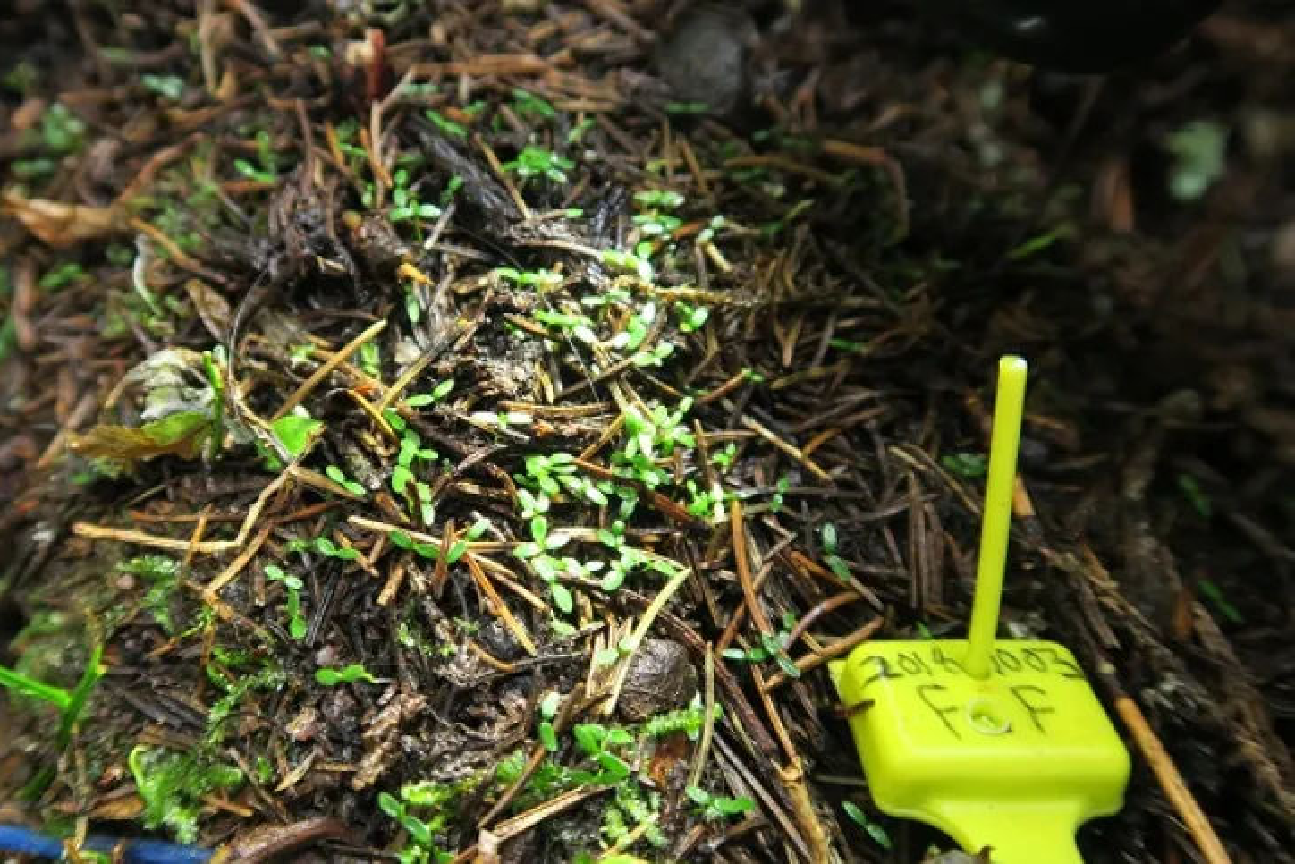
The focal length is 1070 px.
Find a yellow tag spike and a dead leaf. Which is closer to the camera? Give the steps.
Yellow tag spike: pixel (997, 514), depth: about 12.6 cm
Dead leaf: pixel (65, 220), depth: about 18.2 cm
Comparison: 12.6 < 18.2
Closer to the camera: yellow tag spike
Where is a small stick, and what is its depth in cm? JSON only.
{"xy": [746, 571], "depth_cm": 14.4}
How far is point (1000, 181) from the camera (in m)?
0.167
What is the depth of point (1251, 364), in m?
0.138
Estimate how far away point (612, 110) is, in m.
0.193
